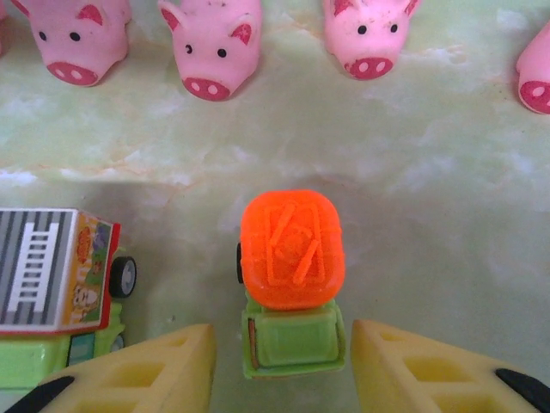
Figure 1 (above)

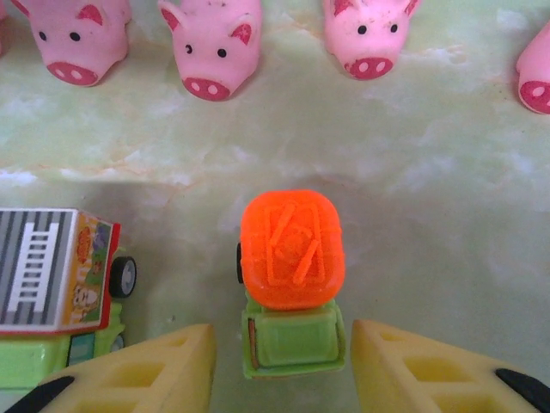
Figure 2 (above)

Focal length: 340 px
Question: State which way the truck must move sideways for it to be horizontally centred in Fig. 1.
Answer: right

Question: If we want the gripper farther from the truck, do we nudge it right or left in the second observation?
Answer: right

